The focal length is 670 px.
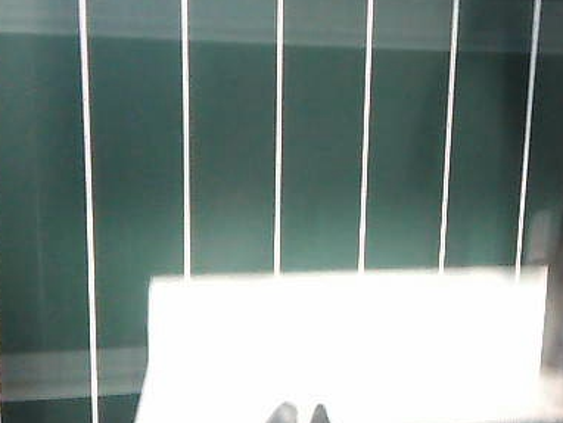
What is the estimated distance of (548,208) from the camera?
2.026 ft

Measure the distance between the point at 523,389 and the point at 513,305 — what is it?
0.113 meters

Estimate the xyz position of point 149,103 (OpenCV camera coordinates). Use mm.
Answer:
(-108, -89, 566)

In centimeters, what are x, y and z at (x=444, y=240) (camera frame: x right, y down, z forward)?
(15.2, 2.8, 61.8)

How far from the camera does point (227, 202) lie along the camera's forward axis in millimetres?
593

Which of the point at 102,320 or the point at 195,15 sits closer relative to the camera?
the point at 195,15

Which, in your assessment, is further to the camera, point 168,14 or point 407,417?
point 168,14

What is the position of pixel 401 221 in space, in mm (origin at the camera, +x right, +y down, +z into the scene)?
(110, 10, 610)

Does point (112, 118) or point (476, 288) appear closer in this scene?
point (112, 118)

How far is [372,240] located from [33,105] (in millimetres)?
306

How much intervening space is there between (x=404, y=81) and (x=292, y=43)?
104 millimetres

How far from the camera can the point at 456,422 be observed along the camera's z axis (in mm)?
483

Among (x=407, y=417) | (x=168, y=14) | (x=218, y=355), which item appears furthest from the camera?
(x=218, y=355)

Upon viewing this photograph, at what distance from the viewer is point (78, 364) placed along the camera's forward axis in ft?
2.024

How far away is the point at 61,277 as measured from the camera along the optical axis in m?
0.596

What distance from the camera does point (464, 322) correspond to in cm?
62.7

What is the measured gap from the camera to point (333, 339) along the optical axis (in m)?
0.620

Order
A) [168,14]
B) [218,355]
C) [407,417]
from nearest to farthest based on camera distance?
[407,417]
[168,14]
[218,355]

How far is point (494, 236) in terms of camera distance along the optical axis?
62.0cm

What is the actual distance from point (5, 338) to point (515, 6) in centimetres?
52.2

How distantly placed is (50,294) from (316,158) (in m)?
0.249

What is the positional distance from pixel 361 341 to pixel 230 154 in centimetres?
20.8

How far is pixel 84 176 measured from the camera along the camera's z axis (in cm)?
57.7
